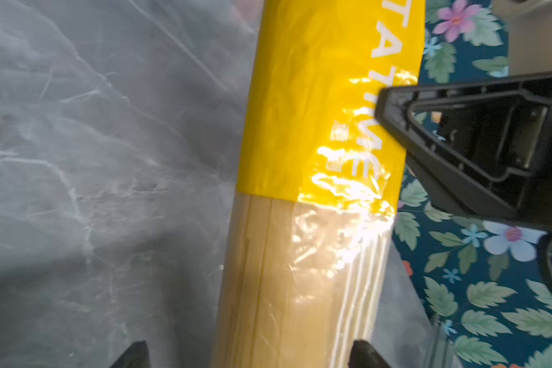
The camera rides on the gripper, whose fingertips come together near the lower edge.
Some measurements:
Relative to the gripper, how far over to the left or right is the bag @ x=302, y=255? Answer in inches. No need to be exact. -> right 1
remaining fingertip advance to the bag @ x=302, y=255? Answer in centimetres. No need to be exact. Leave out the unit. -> 4
